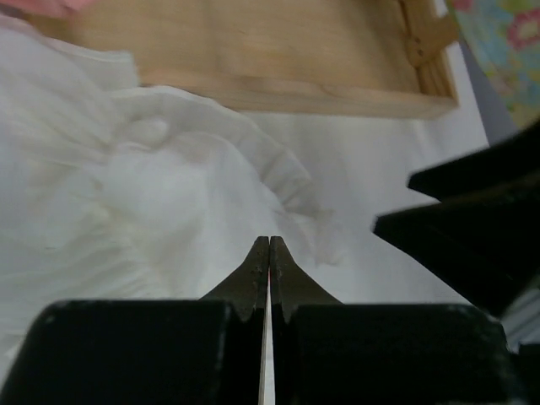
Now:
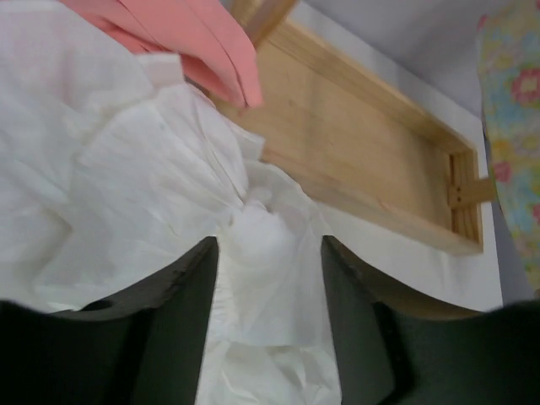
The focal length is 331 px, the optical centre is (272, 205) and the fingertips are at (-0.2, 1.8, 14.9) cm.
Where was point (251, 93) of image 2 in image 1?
out of view
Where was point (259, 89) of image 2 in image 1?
out of view
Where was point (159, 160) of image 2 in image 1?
out of view
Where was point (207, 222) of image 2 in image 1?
[57, 197]
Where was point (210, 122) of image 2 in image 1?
[19, 54]
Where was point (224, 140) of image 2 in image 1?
[56, 75]
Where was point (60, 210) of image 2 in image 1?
out of view
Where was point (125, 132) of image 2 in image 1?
out of view
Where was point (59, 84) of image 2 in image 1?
out of view
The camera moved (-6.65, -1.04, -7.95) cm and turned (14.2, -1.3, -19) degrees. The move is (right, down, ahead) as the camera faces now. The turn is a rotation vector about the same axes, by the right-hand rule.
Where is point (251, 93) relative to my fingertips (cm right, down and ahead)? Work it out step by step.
Match in image 1: out of view, so can't triangulate
Depth ≈ 32.8 cm
Right of the camera ≈ -2.2 cm
Down from the camera ≈ -11.2 cm
Offset = (right, down, depth) - fingertips = (-2.2, -11.2, 32.8) - (-0.2, 1.8, 14.9) = (-2.0, -13.0, 17.9) cm
If I closed now, would that point be between the fingertips? no
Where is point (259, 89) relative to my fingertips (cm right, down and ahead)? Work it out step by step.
Match in image 1: out of view, so can't triangulate
Depth ≈ 33.6 cm
Right of the camera = (x - centre x) · depth / focal length = (259 - 272) · 33.6 / 331 = -1.3 cm
Down from the camera = (y - centre y) · depth / focal length = (89 - 205) · 33.6 / 331 = -11.8 cm
Offset = (right, down, depth) - fingertips = (-1.3, -11.8, 33.6) - (-0.2, 1.8, 14.9) = (-1.1, -13.6, 18.7) cm
If I closed now, would that point be between the fingertips? no
